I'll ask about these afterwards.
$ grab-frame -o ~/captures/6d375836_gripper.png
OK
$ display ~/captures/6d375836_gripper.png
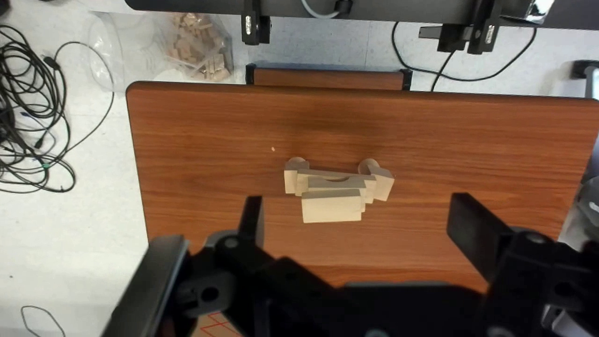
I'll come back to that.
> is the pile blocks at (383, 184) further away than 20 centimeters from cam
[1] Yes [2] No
[1]
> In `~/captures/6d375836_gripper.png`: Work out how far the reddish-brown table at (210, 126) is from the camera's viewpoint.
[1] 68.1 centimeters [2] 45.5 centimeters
[2]
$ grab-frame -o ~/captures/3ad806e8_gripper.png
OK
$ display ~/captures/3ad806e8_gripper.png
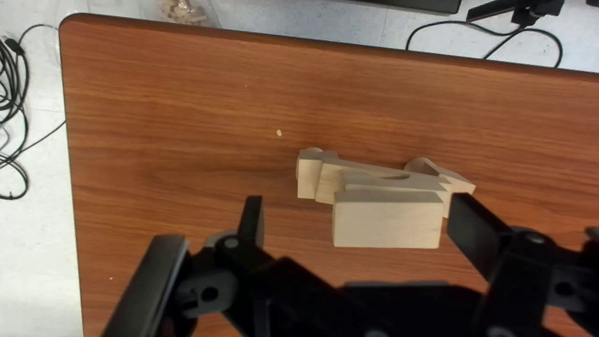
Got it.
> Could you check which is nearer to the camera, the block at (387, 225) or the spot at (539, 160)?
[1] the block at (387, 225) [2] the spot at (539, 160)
[1]
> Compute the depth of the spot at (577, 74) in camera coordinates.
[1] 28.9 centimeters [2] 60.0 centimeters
[1]
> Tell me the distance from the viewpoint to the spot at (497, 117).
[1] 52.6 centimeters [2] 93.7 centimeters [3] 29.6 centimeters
[3]
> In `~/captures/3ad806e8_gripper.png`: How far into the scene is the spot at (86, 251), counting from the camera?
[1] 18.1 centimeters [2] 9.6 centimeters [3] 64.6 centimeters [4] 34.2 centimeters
[4]
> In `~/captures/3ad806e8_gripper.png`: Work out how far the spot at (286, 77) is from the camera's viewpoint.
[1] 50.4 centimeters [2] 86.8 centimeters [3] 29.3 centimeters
[3]
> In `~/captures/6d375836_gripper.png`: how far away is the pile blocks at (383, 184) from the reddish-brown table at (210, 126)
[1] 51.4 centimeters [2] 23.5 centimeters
[2]
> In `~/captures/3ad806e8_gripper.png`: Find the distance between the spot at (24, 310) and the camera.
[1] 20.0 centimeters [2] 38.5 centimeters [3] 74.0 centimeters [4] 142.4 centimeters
[4]
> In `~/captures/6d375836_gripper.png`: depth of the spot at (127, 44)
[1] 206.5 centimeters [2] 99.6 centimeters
[2]
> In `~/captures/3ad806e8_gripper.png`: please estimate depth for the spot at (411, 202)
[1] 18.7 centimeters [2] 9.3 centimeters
[1]
